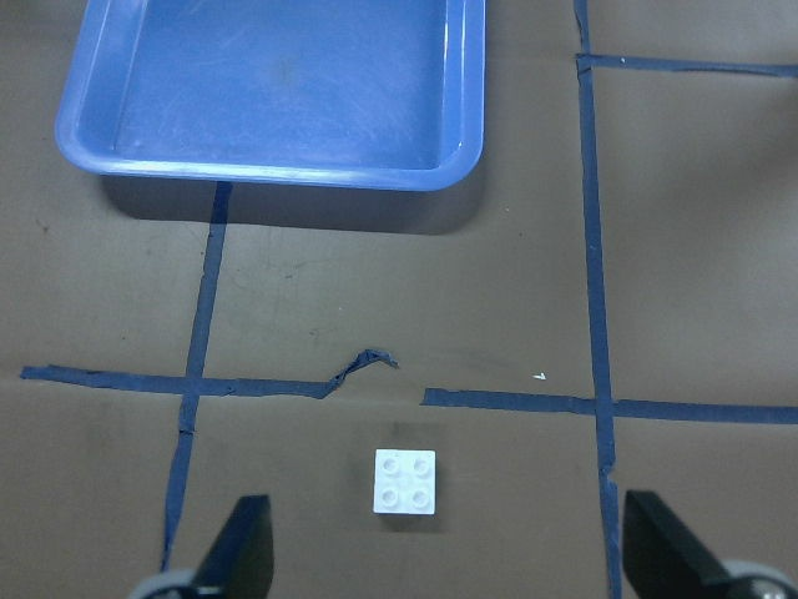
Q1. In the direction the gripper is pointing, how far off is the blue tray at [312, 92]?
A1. 25.7 centimeters more.

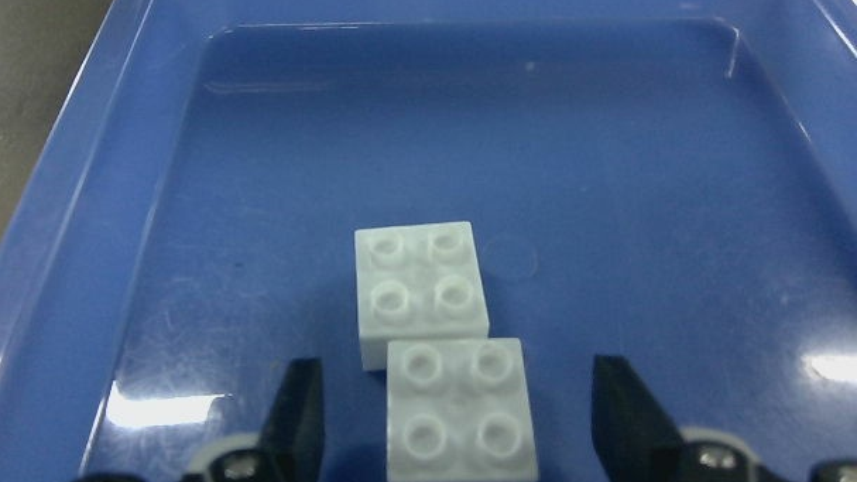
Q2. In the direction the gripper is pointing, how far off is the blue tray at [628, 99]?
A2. 8.8 centimeters more.

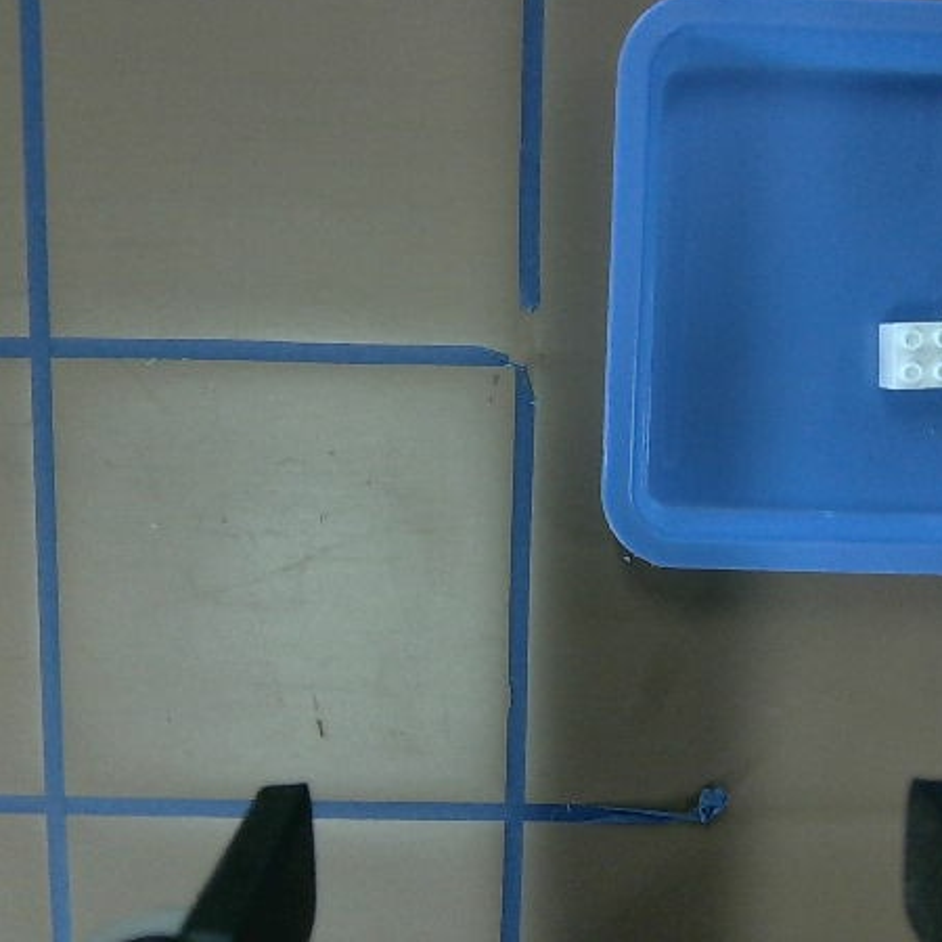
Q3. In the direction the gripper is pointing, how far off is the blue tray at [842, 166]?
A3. 33.4 centimeters more.

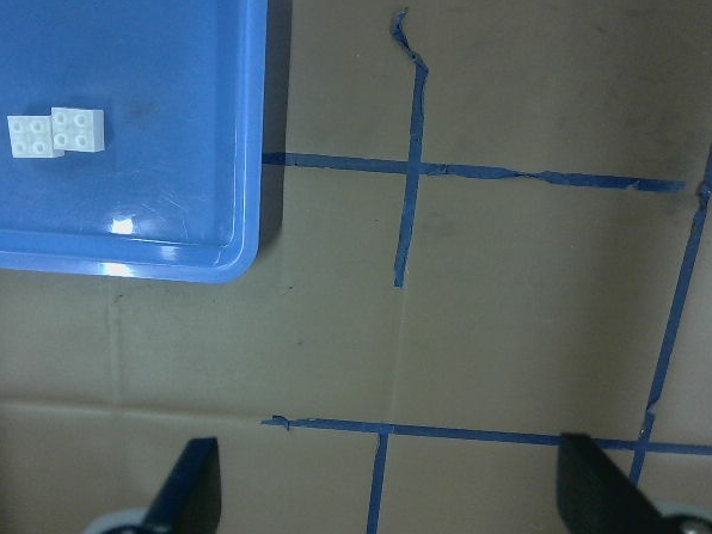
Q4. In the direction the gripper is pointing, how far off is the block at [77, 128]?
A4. 27.8 centimeters more.

